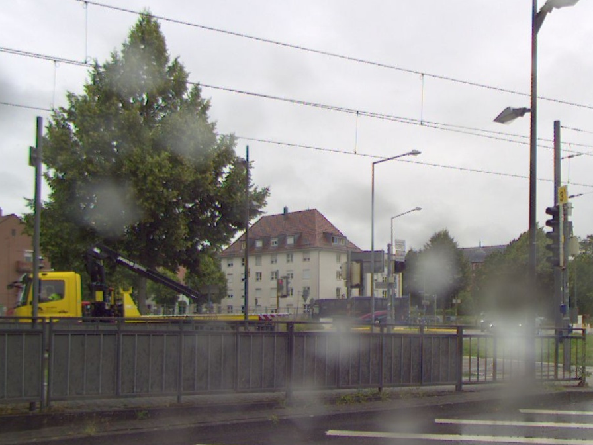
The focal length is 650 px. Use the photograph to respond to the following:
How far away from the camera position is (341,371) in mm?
8556

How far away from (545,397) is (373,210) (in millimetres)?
12194

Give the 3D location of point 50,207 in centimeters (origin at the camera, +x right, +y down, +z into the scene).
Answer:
(-1077, -55, 2992)

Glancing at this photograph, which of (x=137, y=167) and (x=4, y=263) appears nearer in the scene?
(x=137, y=167)

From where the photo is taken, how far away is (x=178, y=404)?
7.45 m

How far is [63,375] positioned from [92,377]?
31 centimetres

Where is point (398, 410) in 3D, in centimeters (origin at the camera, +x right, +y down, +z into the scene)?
(130, 231, 807)

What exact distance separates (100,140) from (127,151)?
3.92 feet

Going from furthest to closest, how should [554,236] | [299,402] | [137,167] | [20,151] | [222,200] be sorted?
[222,200] → [137,167] → [554,236] → [299,402] → [20,151]

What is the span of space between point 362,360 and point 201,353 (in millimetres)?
2314

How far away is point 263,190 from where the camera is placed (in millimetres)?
32240

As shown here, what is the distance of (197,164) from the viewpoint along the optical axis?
3190 centimetres

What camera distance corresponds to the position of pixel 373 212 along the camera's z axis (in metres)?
21.1

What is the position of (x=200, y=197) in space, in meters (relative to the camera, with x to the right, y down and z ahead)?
(-4.56, -1.13, 32.22)

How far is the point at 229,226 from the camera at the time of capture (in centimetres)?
3475

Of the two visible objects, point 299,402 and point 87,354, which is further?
point 299,402

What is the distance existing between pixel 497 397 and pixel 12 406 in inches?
240

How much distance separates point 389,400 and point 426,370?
0.97 m

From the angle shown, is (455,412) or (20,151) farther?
(455,412)

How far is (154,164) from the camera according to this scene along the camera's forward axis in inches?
1080

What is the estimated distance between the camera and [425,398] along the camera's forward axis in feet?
27.9

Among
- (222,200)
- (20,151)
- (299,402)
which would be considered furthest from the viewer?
(222,200)

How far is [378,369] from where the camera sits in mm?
8818
